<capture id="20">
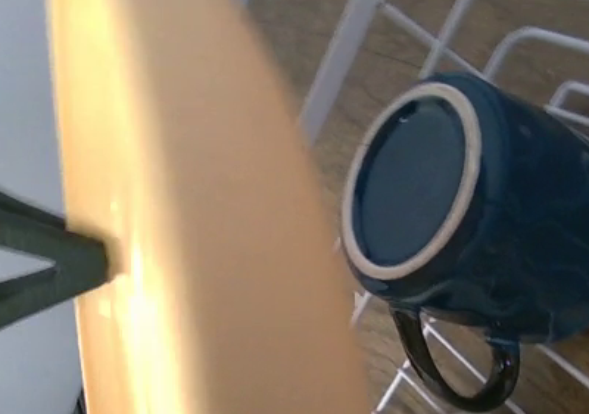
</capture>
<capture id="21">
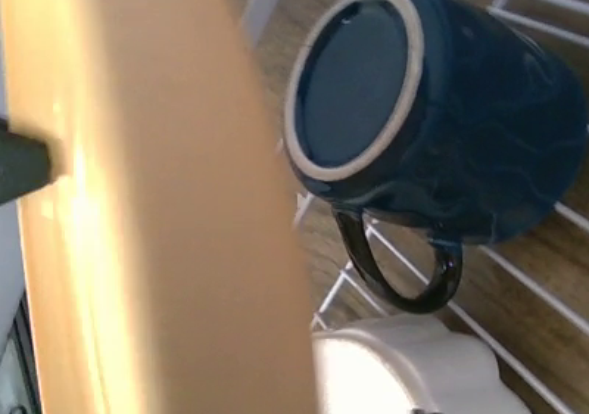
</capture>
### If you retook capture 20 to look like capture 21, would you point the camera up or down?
down

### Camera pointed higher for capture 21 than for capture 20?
no

